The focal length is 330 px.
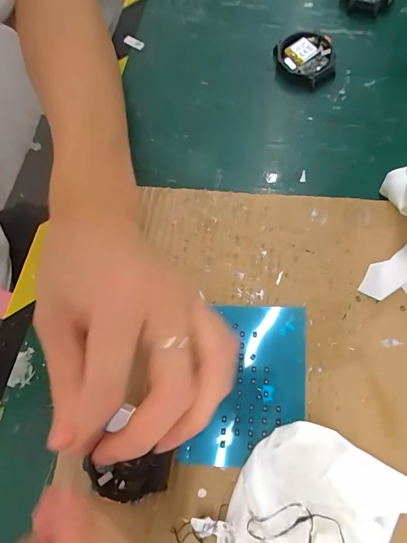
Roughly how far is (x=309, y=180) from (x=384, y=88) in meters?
0.11

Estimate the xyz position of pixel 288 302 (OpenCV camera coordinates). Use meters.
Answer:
(0.061, 0.023, 0.222)

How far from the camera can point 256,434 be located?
0.20m

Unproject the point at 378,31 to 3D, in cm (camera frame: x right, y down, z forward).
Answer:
(16.4, -21.8, 30.8)

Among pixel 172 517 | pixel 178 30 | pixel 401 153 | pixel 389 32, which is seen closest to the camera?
pixel 172 517

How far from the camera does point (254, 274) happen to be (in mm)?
234

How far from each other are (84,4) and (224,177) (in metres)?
0.18

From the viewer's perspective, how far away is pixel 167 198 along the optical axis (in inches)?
10.49

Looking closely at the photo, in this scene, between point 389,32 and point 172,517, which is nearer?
point 172,517

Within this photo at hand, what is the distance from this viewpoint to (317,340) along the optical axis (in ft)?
0.69

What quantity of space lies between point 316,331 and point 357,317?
0.03 metres

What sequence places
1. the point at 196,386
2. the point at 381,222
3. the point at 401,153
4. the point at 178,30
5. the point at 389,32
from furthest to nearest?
the point at 178,30
the point at 389,32
the point at 401,153
the point at 381,222
the point at 196,386

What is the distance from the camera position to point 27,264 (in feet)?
0.89

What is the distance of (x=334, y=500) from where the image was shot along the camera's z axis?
6.58 inches

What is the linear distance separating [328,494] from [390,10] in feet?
1.33

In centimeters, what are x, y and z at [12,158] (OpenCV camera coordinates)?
(-55.0, -32.4, 109.3)

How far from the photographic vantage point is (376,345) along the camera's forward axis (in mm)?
203

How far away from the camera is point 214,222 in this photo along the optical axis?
0.25m

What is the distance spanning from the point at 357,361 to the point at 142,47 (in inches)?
13.43

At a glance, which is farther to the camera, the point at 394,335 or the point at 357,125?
the point at 357,125

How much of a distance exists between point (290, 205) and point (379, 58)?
17.0 cm

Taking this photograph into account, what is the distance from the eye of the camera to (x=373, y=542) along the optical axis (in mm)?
155

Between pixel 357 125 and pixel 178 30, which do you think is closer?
pixel 357 125
